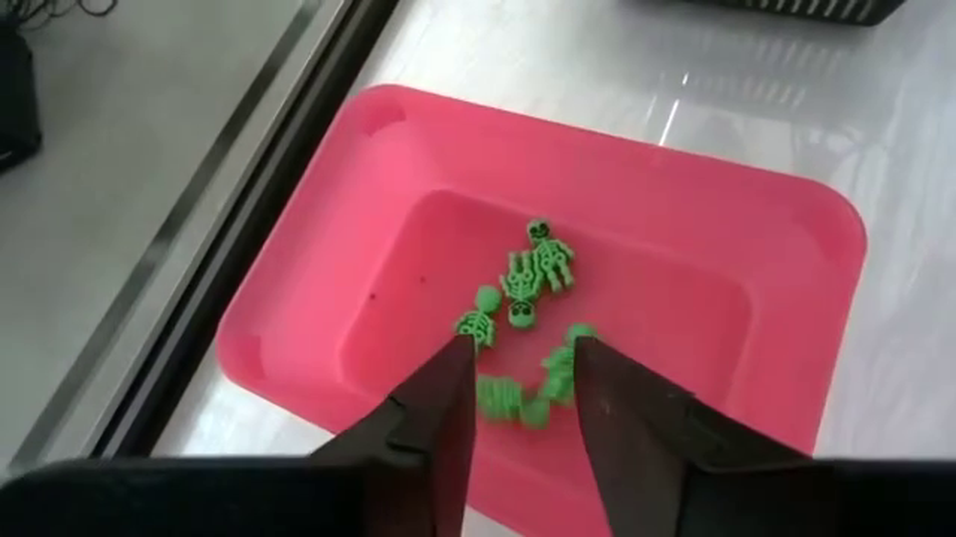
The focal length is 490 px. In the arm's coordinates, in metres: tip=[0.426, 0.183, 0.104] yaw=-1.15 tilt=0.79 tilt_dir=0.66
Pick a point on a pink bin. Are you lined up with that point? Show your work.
Pink bin: at (719, 243)
Where the gripper would land, going straight down: (563, 413)
Error right in the picture ≈ 0.066 m
Error up in the picture ≈ 0.058 m
Picture right, in the arm's axes = (cos(yaw), sin(yaw)) = (cos(-1.15), sin(-1.15)) = (0.408, -0.913)
Picture up, in the arm's axes = (-sin(yaw), cos(yaw)) = (0.913, 0.408)
Move = error right × picture right + error up × picture up = 0.066 × (0.408, -0.913) + 0.058 × (0.913, 0.408) = (0.080, -0.037) m
Target = tip + move = (0.426, 0.183) + (0.080, -0.037) = (0.506, 0.146) m
Length of the move = √(0.080² + (-0.037)²) = 0.088 m
Lined up (within 0.02 m)? 0.088 ≥ 0.02, so no
